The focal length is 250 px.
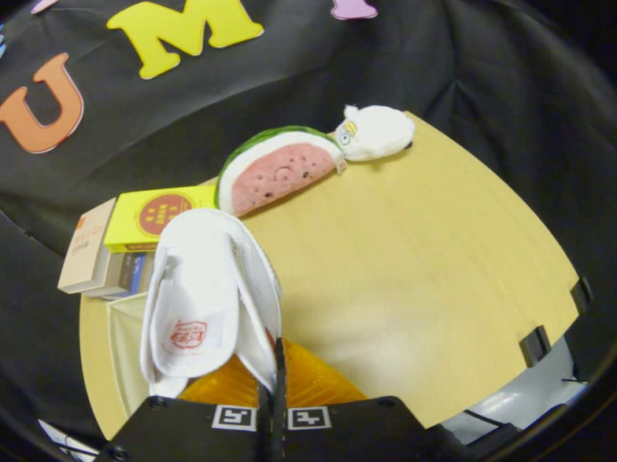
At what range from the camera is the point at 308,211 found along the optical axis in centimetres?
53.2

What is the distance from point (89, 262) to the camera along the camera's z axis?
0.39m

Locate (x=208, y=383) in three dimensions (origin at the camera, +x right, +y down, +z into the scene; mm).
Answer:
(-41, 76, 84)

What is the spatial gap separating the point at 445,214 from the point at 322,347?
36.6cm

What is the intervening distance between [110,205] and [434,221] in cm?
74.6

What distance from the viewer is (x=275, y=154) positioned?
46.9 cm

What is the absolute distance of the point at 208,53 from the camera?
0.45 m

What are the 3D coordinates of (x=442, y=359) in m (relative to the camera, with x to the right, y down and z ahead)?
(0.216, 0.227, 0.302)

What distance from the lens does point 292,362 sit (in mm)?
112

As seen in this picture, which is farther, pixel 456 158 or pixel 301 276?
pixel 456 158

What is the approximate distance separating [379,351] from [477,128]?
990 mm

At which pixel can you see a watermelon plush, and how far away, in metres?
(282, 169), 0.484 metres

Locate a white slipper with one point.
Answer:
(199,295)

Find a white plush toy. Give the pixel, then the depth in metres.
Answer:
[376, 132], 0.502 metres

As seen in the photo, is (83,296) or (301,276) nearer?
(301,276)

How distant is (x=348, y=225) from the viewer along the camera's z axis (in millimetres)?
491

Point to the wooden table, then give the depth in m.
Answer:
(415, 272), 0.403 m

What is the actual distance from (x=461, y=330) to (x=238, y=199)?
496 mm

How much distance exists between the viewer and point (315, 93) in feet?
2.14

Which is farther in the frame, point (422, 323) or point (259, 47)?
point (259, 47)

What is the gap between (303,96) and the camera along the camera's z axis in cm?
64.8

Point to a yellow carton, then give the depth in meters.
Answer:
[152,216], 0.472 meters
